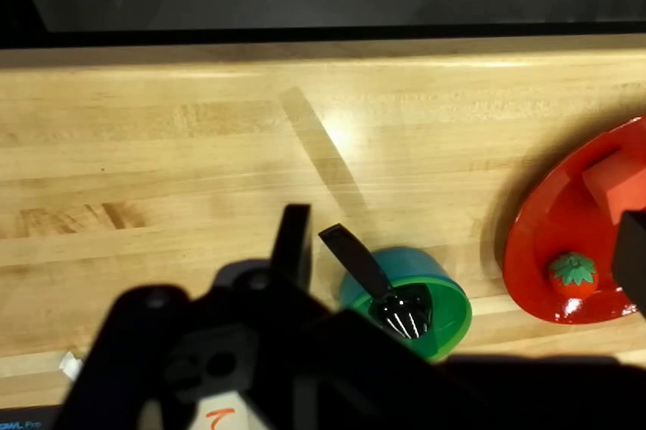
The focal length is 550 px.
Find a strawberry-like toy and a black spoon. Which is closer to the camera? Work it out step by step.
Strawberry-like toy: pixel (573, 274), depth: about 52.9 cm
Black spoon: pixel (402, 303), depth: about 45.6 cm
Comparison: 45.6 < 52.9
Closer to the camera: black spoon
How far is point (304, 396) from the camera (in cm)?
9.5
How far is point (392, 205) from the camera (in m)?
0.465
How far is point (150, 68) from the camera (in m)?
0.361
